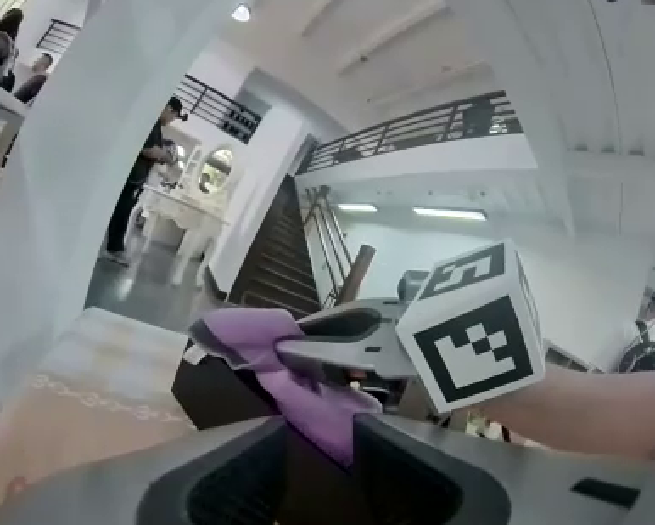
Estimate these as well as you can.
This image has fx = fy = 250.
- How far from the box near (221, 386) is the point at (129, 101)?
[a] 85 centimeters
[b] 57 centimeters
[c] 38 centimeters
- b
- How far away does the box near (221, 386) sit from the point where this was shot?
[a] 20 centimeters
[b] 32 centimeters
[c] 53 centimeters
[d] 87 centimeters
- a
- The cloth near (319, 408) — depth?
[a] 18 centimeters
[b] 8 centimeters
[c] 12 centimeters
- a
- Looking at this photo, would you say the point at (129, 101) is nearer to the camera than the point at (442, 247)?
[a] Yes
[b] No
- a
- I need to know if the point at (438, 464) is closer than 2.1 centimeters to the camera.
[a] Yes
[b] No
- b
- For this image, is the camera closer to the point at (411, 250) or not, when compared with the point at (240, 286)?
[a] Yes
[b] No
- b
